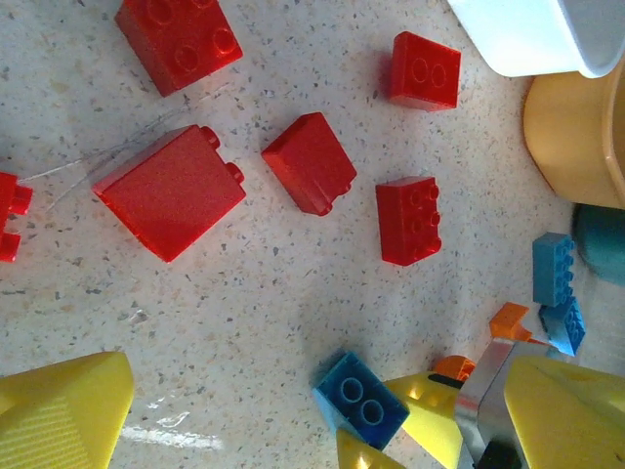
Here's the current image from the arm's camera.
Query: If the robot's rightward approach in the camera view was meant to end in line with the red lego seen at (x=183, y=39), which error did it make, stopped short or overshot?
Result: overshot
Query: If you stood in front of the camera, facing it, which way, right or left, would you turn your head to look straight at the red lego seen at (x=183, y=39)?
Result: right
